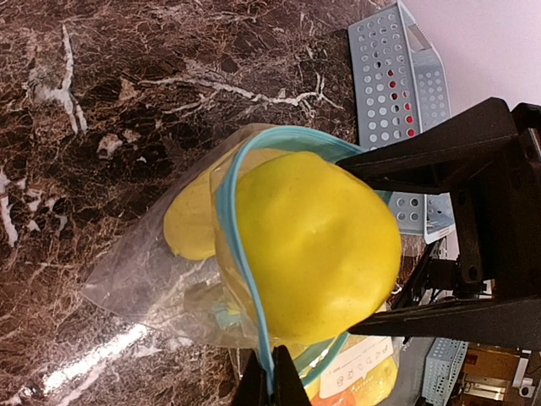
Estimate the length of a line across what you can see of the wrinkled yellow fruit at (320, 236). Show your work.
Real span: about 6.3 cm
Endpoints: (295, 153), (348, 327)
Span in pixels = sqrt((348 - 295)^2 + (327 - 153)^2) = 182 px
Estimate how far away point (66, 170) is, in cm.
13.3
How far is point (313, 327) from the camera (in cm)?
8.7
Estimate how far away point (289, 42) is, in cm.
25.2
